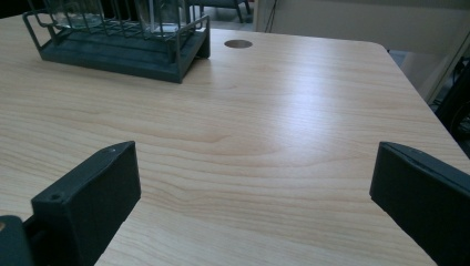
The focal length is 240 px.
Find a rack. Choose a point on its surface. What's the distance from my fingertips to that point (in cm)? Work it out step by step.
Where the fingertips would meet: at (253, 146), depth ≈ 11.2 cm
Rack: at (114, 47), depth ≈ 32.8 cm
Ahead = object depth − fingertip depth = 32.8 − 11.2 = 21.6 cm
Right of the fingertips ≈ -17.3 cm
Down from the fingertips ≈ -12.4 cm
Distance = √(ahead² + right² + down²) = √(21.6² + (-17.3)² + (-12.4)²) = 30.3 cm
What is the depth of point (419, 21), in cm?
131.3
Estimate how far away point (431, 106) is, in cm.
149.2
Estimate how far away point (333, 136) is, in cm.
21.8
